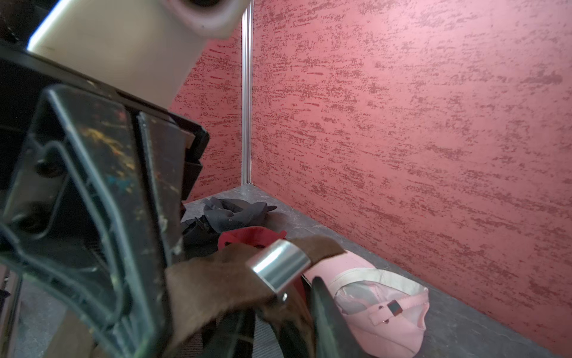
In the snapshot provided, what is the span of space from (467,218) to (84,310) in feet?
1.990

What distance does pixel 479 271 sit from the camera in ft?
1.460

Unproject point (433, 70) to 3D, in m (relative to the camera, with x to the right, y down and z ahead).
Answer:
(0.327, -0.210, 0.433)

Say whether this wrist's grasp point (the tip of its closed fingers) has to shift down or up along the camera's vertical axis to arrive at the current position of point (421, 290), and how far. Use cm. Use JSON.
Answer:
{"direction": "down", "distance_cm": 16.6}

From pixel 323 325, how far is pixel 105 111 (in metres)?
0.106

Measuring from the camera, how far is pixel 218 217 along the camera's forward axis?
0.544m

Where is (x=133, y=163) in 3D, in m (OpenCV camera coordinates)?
(-0.050, -0.004, 0.068)

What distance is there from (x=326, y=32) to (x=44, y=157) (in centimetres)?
68.4

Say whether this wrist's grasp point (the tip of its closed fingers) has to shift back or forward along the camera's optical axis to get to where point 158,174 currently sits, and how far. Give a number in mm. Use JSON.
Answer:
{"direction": "back", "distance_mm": 21}

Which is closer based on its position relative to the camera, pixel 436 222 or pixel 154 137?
pixel 154 137

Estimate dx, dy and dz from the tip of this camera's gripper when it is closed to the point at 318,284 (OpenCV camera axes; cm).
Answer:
(1.6, -0.5, -0.5)

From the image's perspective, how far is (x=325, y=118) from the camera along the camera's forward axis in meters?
0.649

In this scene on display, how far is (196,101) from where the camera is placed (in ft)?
2.537

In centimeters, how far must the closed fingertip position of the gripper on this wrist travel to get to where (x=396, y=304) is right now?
36.6

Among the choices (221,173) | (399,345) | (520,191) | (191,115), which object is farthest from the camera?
(221,173)

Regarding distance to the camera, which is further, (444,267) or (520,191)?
(444,267)

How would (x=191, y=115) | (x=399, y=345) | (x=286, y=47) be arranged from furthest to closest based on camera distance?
(x=191, y=115) → (x=286, y=47) → (x=399, y=345)

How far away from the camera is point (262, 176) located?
96.0 cm

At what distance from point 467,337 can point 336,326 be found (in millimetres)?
558

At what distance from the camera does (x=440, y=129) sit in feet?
1.458

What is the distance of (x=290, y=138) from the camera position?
781 millimetres

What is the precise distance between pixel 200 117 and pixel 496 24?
2.752 ft

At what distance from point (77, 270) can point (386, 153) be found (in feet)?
1.931

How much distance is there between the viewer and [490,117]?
38.7 centimetres

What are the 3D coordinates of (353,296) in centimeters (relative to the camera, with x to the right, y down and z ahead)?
(16.3, 26.1, 46.2)

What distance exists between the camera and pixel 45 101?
62 millimetres

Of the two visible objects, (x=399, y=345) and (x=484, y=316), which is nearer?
(x=399, y=345)
